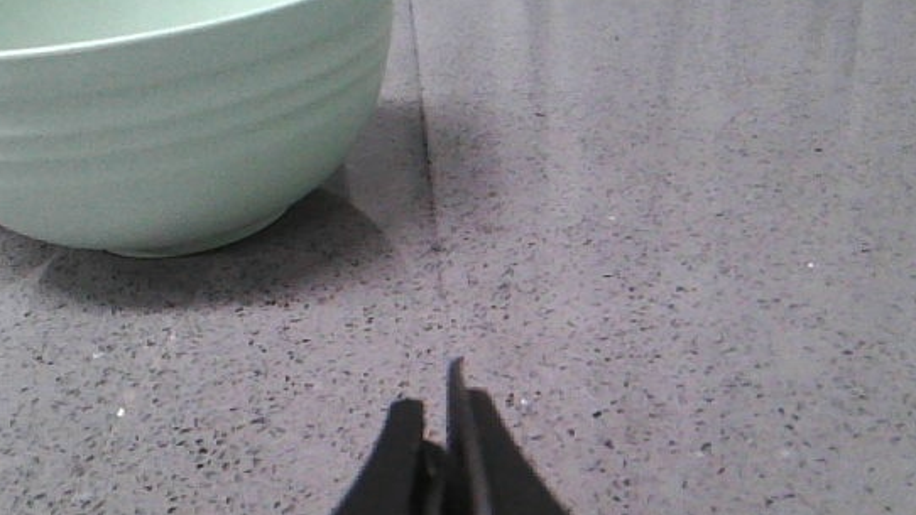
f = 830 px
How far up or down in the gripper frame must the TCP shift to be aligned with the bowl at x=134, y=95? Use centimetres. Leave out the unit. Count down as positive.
-2.5

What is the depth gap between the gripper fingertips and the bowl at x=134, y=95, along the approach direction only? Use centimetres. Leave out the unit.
13.3

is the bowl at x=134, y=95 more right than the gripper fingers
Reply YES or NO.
NO

